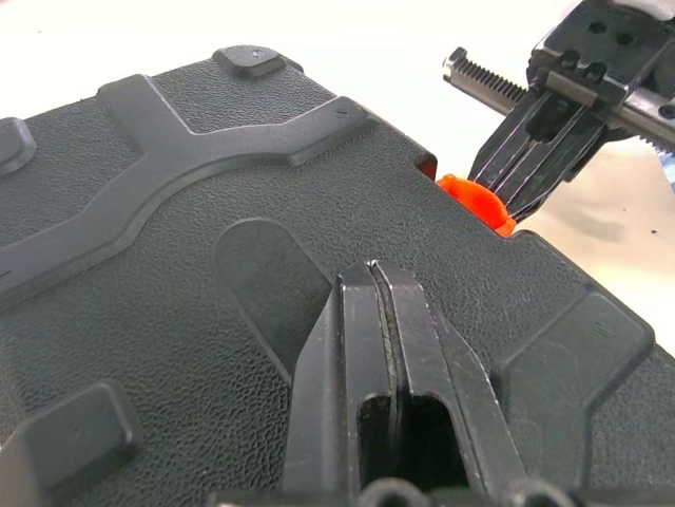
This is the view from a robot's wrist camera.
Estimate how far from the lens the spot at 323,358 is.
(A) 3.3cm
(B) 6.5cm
B
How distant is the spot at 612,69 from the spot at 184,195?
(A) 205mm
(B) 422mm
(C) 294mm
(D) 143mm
D
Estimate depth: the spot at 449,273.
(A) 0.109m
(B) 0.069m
A
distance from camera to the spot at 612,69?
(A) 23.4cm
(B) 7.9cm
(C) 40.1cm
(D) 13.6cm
D
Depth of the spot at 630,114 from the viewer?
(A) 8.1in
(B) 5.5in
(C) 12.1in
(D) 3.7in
B
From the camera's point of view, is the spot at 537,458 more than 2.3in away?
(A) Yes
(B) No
A
